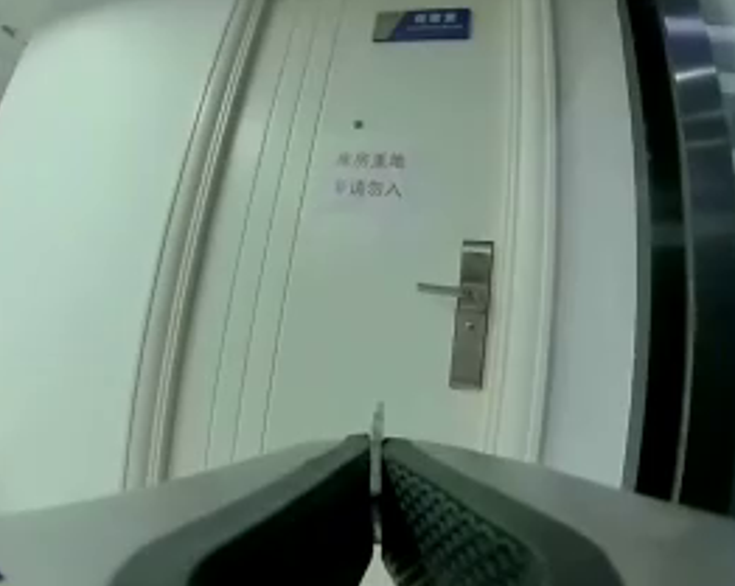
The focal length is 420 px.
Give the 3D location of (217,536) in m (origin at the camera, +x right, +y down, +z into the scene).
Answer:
(-0.025, 0.042, 0.066)

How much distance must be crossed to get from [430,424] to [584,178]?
2.313 feet

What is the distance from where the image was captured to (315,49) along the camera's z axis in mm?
1234

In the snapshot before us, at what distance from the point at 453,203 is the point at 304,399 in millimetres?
610

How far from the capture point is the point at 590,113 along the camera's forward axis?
3.229 ft

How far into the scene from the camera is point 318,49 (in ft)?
4.040

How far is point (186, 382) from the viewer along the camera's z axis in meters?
1.089

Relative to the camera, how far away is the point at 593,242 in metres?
0.925

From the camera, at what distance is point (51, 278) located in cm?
124.7

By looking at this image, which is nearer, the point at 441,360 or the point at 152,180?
the point at 441,360

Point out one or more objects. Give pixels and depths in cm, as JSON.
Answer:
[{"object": "lock", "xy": [472, 315], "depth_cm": 97.5}]

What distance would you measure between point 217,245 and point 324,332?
403 mm

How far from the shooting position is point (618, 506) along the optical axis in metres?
0.073

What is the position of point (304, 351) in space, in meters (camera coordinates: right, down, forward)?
(-0.155, 0.146, 1.041)

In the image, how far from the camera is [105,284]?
1.187 m

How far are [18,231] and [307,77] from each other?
1230 mm

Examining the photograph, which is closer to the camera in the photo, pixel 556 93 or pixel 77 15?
pixel 556 93

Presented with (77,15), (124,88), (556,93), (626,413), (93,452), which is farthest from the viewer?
(77,15)
